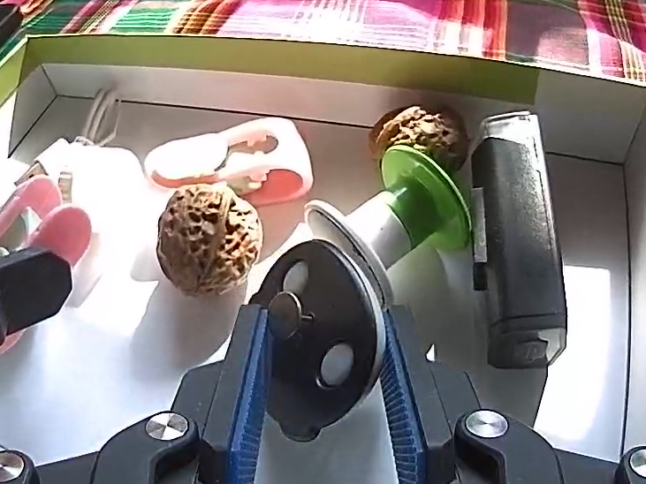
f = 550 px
In reality, the walnut at (x=212, y=232) is 3 cm wide.
In this image, the depth of the pink clip at (x=226, y=156) is roughly 16 cm.
Between the disc at (x=324, y=308) and the walnut at (x=212, y=232), the lens is nearest to the disc.
